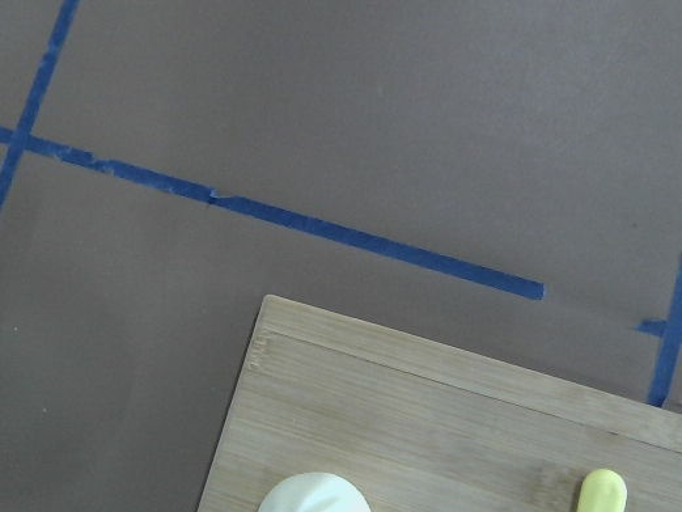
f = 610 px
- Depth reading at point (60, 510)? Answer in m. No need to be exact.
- 0.33 meters
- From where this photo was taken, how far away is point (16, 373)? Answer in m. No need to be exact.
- 0.34 meters
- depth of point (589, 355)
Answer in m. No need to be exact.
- 0.34 meters
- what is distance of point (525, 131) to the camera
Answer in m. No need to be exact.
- 0.36 meters
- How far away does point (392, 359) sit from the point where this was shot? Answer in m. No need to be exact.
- 0.33 meters
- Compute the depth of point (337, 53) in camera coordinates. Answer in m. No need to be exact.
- 0.37 meters
